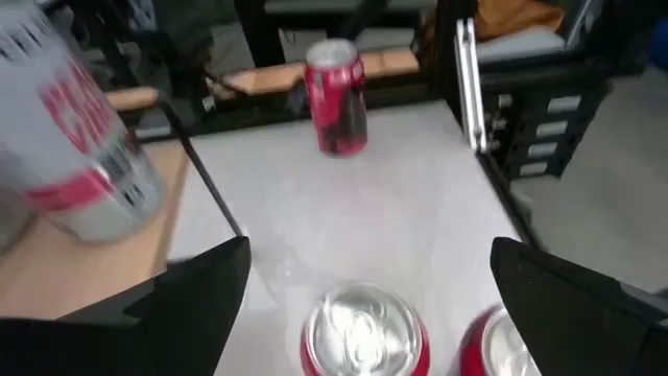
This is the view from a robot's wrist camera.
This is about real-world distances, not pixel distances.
[INFO] Euclidean distance point (378, 245) to point (291, 326): 11.0 cm
[INFO] point (595, 225) z-depth: 124.6 cm
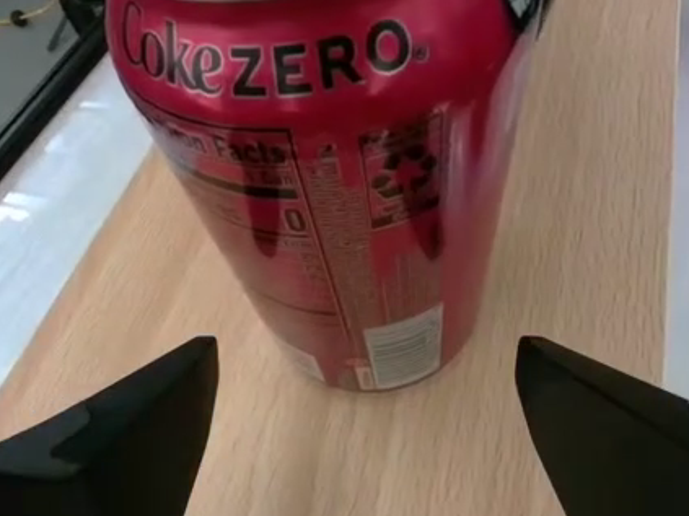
[INFO] Euclidean distance point (150, 489) to point (191, 147): 4.9 cm
[INFO] point (150, 489) z-depth: 7.3 cm
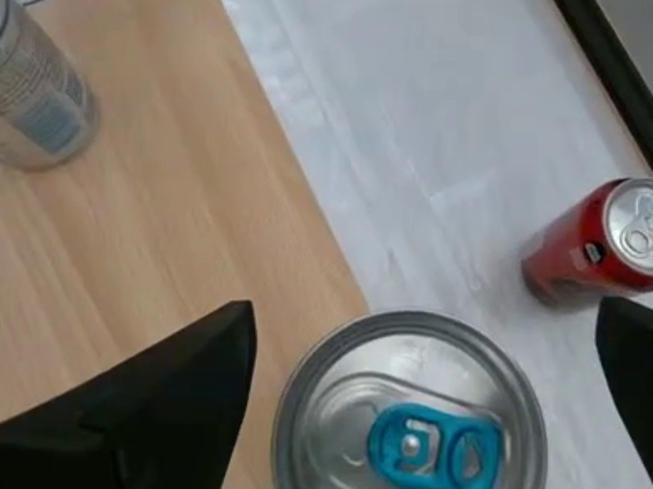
[INFO] Euclidean distance point (313, 259) to point (645, 301): 27.9 cm
[INFO] point (101, 27) z-depth: 27.5 cm
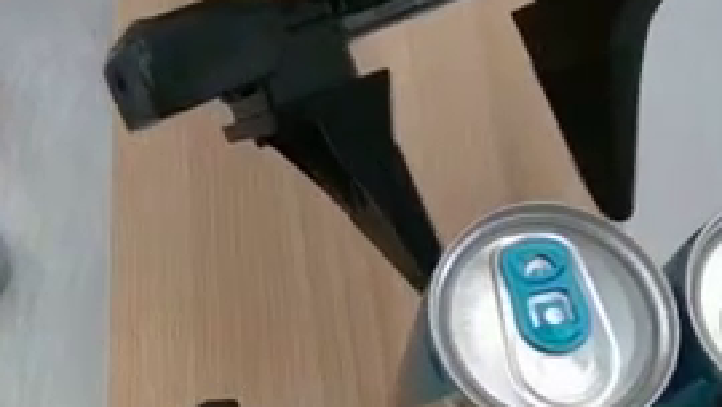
[INFO] Euclidean distance point (300, 384) to point (290, 228): 6.0 cm
[INFO] point (62, 46) z-depth: 54.0 cm
